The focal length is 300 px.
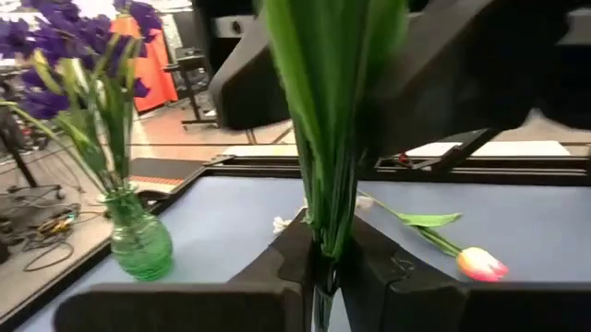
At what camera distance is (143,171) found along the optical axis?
10.436 feet

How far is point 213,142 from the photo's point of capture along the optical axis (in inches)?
145.70

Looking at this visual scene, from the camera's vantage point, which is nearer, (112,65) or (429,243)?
(112,65)

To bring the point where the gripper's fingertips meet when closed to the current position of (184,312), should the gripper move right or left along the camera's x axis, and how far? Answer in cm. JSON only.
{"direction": "left", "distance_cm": 2.4}

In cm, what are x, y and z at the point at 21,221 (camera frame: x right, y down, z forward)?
(-231.1, 44.4, 247.4)

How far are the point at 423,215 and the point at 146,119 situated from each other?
18.797 feet

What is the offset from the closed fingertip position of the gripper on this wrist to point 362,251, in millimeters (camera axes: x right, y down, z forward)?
(5, 1, -38)

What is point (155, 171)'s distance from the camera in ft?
10.188

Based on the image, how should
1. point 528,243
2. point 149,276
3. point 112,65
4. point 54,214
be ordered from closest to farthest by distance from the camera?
point 112,65, point 528,243, point 149,276, point 54,214

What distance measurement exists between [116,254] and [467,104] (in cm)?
44.7

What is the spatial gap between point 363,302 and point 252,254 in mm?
379

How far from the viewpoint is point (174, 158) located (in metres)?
3.396

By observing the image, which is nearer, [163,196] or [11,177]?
[163,196]

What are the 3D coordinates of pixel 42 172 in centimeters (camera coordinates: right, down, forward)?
(-277.7, 4.5, 320.6)

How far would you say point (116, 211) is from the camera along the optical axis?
1.236 feet

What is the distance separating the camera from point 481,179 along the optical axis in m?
0.496

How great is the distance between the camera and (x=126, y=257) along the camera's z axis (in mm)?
391

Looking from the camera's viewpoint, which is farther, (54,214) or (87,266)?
(54,214)

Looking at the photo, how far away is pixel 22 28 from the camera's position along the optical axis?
0.743 ft

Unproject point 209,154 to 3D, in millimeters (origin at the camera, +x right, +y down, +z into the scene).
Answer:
(-996, -160, 3346)

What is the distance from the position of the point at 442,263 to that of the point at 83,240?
2.519 metres

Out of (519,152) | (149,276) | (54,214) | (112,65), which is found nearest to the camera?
(112,65)

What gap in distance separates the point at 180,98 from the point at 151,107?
0.500 metres

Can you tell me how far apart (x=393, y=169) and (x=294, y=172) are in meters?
0.200

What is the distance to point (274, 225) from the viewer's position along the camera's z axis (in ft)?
1.567

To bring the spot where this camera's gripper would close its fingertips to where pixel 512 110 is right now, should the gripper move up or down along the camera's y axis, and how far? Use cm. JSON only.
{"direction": "up", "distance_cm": 3.6}

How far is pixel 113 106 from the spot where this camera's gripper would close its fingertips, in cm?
30.8
